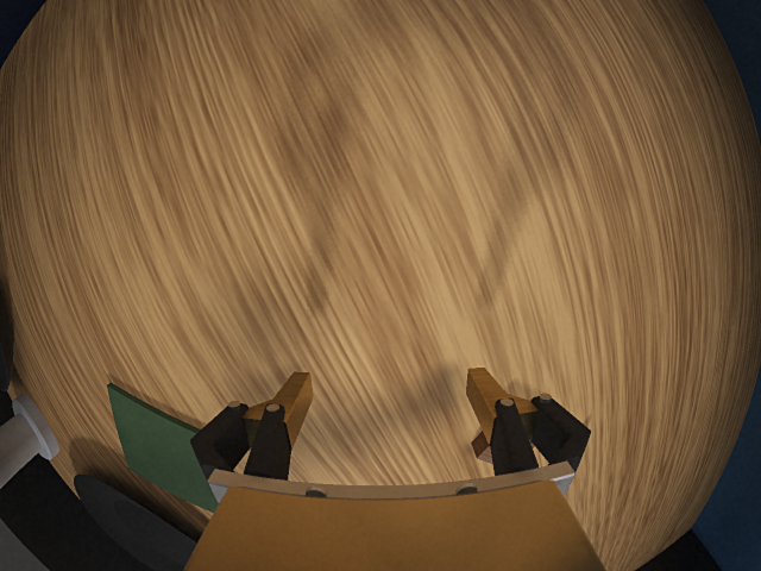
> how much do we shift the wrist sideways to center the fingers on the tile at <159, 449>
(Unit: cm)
Approximately 17 centimeters left.
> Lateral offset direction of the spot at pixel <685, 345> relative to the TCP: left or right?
That's right.
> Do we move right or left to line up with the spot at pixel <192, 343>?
Left, no doubt.
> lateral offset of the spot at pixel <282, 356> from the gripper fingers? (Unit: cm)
Just about 5 centimeters left.
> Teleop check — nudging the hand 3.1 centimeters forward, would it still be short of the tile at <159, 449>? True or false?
False.
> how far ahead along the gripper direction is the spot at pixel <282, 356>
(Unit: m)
0.02 meters in the pointing direction.
